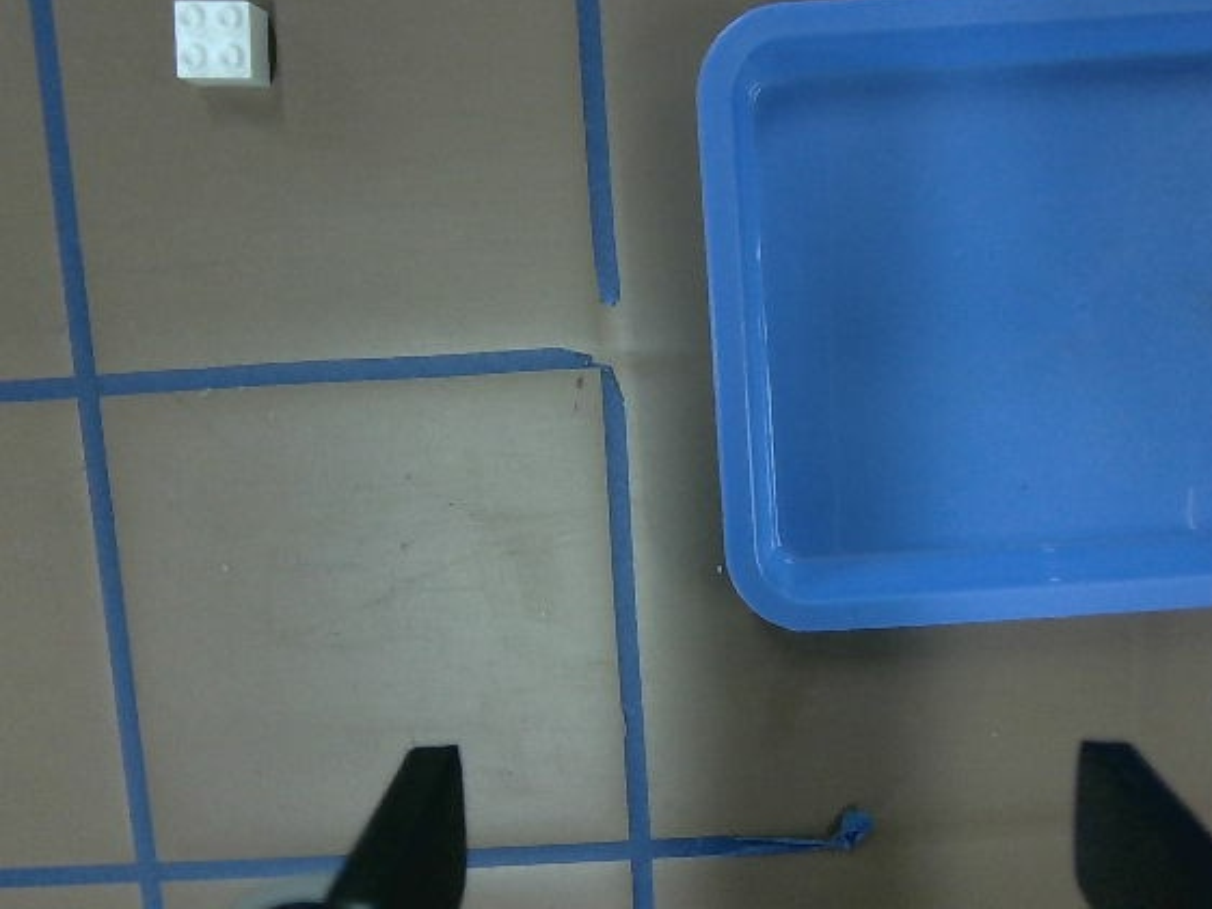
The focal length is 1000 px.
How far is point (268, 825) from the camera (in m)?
0.478
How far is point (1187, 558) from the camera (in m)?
0.445
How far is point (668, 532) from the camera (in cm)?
46.1
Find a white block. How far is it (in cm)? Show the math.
Position in the image: (219, 33)
Opposite edges: (221, 1), (221, 85)
Size in the image = 85 - 1 = 84 px
Real size ≈ 3.4 cm
Depth = focal length * real size / size in the image = 1000 * 3.4 / 84 = 40.5 cm
